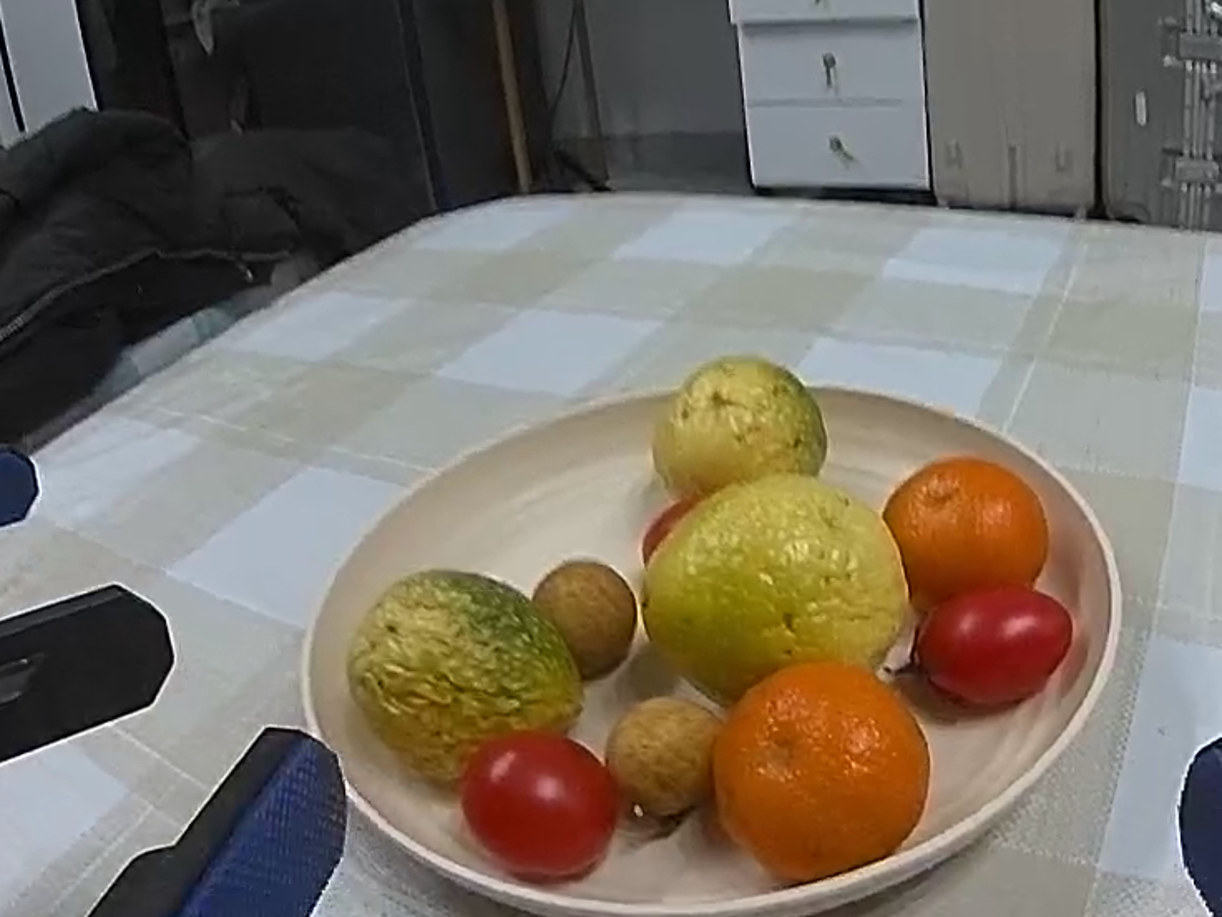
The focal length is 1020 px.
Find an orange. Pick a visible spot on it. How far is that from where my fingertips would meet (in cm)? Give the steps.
Where the fingertips would meet: at (770, 748), depth ≈ 12.9 cm
Orange: at (821, 758), depth ≈ 17.4 cm
Ahead = object depth − fingertip depth = 17.4 − 12.9 = 4.5 cm
Right of the fingertips ≈ 0.9 cm
Down from the fingertips ≈ 1.5 cm
Straight-line distance = √(ahead² + right² + down²) = √(4.5² + 0.9² + 1.5²) = 4.8 cm
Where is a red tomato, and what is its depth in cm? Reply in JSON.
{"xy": [535, 796], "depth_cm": 18.5}
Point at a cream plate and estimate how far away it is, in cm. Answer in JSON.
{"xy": [571, 489], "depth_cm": 32.1}
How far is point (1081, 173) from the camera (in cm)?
155.9
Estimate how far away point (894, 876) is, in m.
0.167
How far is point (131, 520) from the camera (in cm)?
34.3
